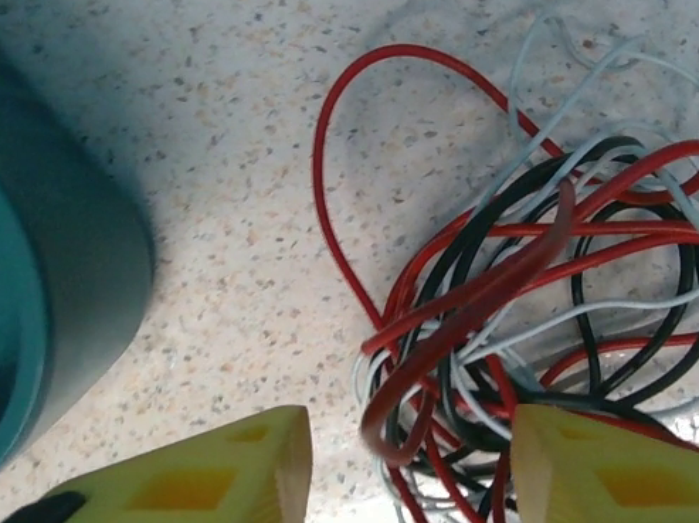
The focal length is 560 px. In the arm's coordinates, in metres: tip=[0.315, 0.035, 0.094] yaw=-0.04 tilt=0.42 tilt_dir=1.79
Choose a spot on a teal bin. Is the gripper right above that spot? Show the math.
Teal bin: pixel (50, 247)
Spot straight below the gripper: (430, 363)
Error right in the image ~ -0.084 m
Error up in the image ~ 0.030 m
Image right, in the arm's axes = (cos(yaw), sin(yaw)) = (cos(-0.04), sin(-0.04)) = (0.999, -0.040)
Image up, in the arm's axes = (-sin(yaw), cos(yaw)) = (0.040, 0.999)
Move = error right * image right + error up * image up = -0.084 * (0.999, -0.040) + 0.030 * (0.040, 0.999) = (-0.083, 0.033) m
New position = tip + move = (0.315, 0.035) + (-0.083, 0.033) = (0.232, 0.068) m
Length of the move = sqrt((-0.083)**2 + 0.033**2) = 0.089 m
Lined up (within 0.02 m)? 0.089 >= 0.02, so no
